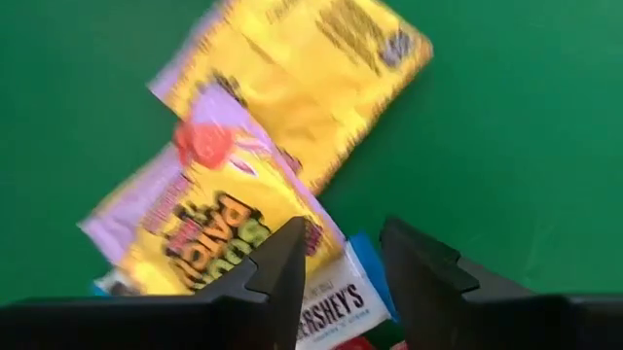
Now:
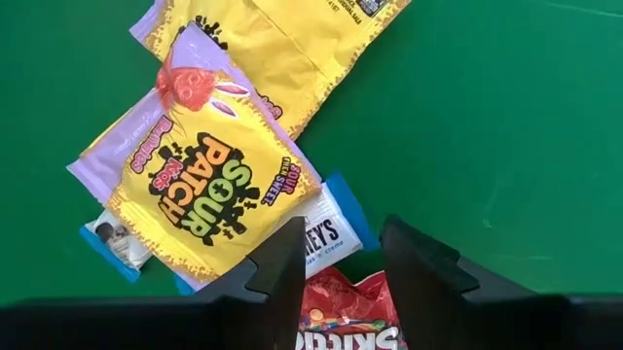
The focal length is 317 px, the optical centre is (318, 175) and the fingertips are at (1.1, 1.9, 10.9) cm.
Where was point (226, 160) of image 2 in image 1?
[244, 221]
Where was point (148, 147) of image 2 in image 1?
[164, 206]
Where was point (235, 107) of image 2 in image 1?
[254, 165]
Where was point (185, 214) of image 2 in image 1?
[200, 277]
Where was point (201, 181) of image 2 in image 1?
[218, 243]
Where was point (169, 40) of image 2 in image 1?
[188, 96]
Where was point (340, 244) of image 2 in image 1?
[365, 312]
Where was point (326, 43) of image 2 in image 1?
[345, 94]
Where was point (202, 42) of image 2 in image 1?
[222, 99]
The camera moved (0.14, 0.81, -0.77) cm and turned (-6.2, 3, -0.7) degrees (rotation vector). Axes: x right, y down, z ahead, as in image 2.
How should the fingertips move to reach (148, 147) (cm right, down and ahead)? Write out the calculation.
Match in image 1: (164, 206)
Lens distortion: small
With the camera's turn undone = (164, 206) rotated by (6.2, -3, 0.7) degrees = (144, 170)
Shift in y = 170 - 147 = 23 px
Pixels from centre = 170 - 175 = -5 px
Depth = (focal length × move down - pixels from centre × move ahead) / shift = (317 × 0.81 - (-5) × (-0.77)) / 23 = (256.77 - 3.85) / 23 = 252.92 / 23 = 11.0 cm
Right of the camera = (x - centre x) × depth / focal length = (148 - 318) × 11.0 / 317 = -5.9 cm
Down from the camera = (y - centre y) × depth / focal length = (147 - 175) × 11.0 / 317 = -1.0 cm
From the fingertips = (right, down, depth) - fingertips = (-5.9, -1.0, 11.0) - (1.1, 1.9, 10.9) = (-7.0, -2.9, 0.1) cm
Between the fingers? no
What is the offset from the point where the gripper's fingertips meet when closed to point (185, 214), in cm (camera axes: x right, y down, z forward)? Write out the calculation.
Match in image 1: (200, 277)
Lens distortion: small
With the camera's turn undone = (200, 277) rotated by (6.2, -3, 0.7) degrees = (183, 240)
Shift in y = 240 - 214 = 26 px
Pixels from centre = 240 - 175 = 65 px
Depth = (focal length × move down - pixels from centre × move ahead) / shift = (317 × 0.81 - 65 × (-0.77)) / 26 = (256.77 - (-50.05)) / 26 = 306.82 / 26 = 11.8 cm
Right of the camera = (x - centre x) × depth / focal length = (185 - 318) × 11.8 / 317 = -5.0 cm
Down from the camera = (y - centre y) × depth / focal length = (214 - 175) × 11.8 / 317 = 1.5 cm
From the fingertips = (right, down, depth) - fingertips = (-5.0, 1.5, 11.8) - (1.1, 1.9, 10.9) = (-6.1, -0.4, 0.9) cm
Between the fingers? no
